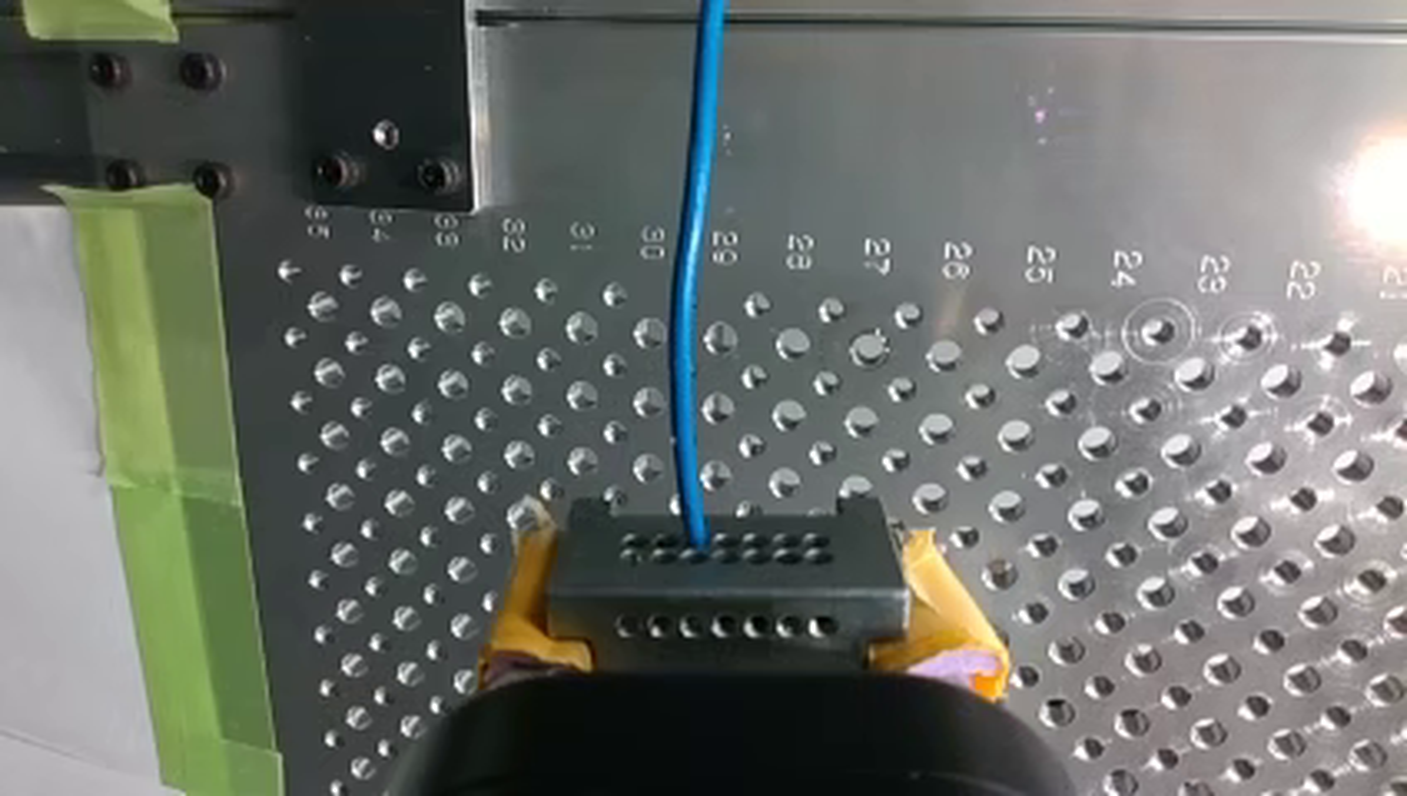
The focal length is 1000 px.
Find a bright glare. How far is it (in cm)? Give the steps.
Location: (1375, 190)
Opposite edges: (1375, 140), (1375, 240)
Span in pixels = 240 − 140 = 100 px
Real span ≈ 2.2 cm
Depth = focal length × real span ÷ span in pixels = 1000 × 2.2 ÷ 100 = 22.0 cm
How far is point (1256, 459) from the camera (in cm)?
25.3
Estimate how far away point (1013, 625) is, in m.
0.279
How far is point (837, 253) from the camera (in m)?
0.260
